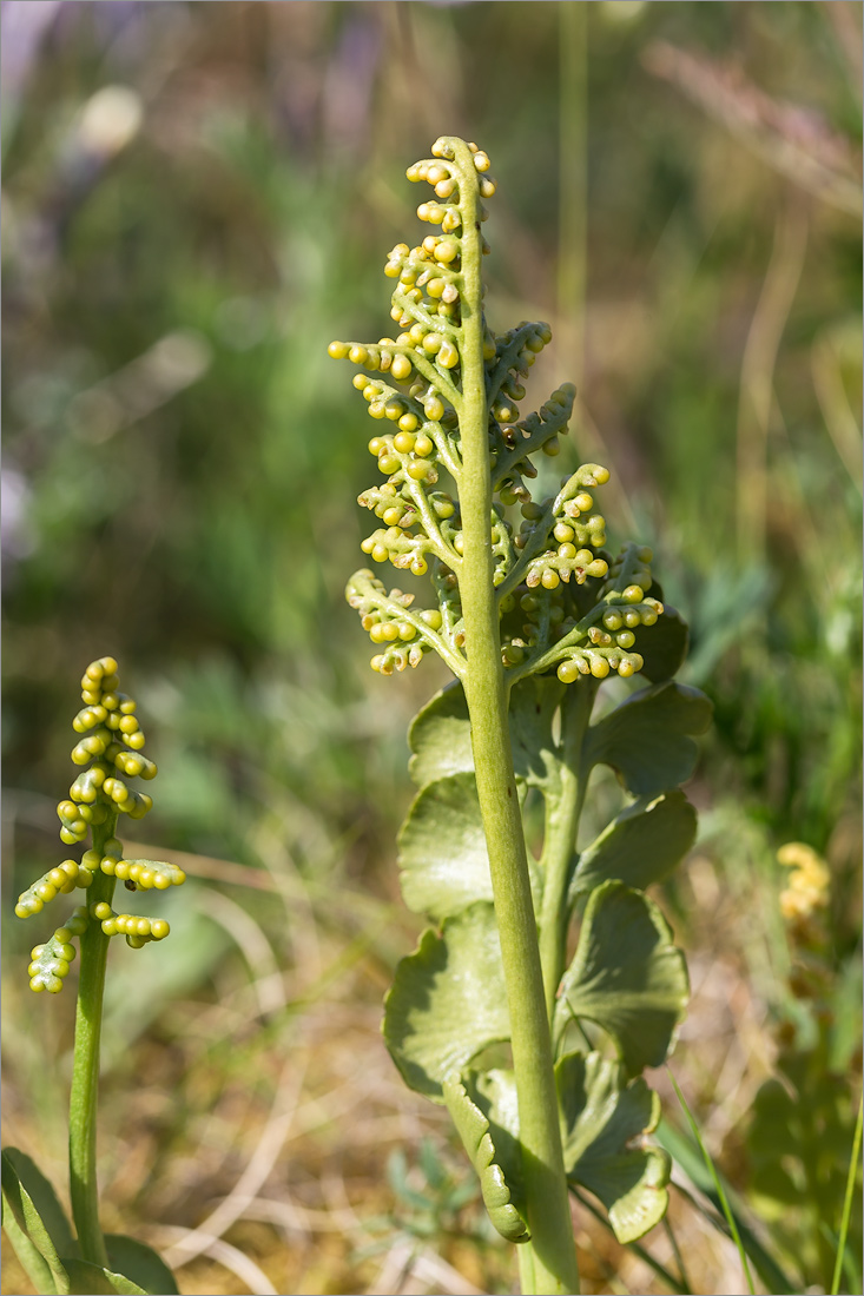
Prompt: I need the actual distance from the green stem at column 88, row 1066 to the leaf blade at column 626, row 977, not the on-screen one. (in mm) Number only.
Response: 35

Prompt: How much jaw opening does the leaf blade at column 626, row 977 require? (in mm) Number only.
Response: 8

Prompt: wondering how long the leaf blade at column 626, row 977 is
(in mm) Number only.
Response: 12

Prompt: Actual length of the green stem at column 88, row 1066, please. (in mm) Number only.
Response: 27

Prompt: I'm curious how long the yellow sporangia cluster at column 99, row 818 is. (in mm) Number only.
Response: 19

